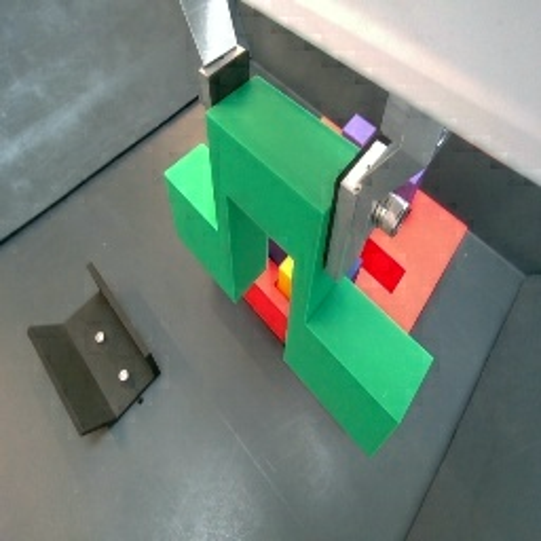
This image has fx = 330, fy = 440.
What's the distance between the surface at x=309, y=408 and the surface at x=277, y=182? [cm]
28.6 cm

From this vantage point, how far off is the surface at x=309, y=408? [cm]
36.9 cm

Please compute the straight-line distance between the surface at x=178, y=347 and the surface at x=417, y=506. [cm]
28.8 cm

Between the surface at x=417, y=506 and the surface at x=178, y=347, which is further from where the shot was taken?
the surface at x=178, y=347

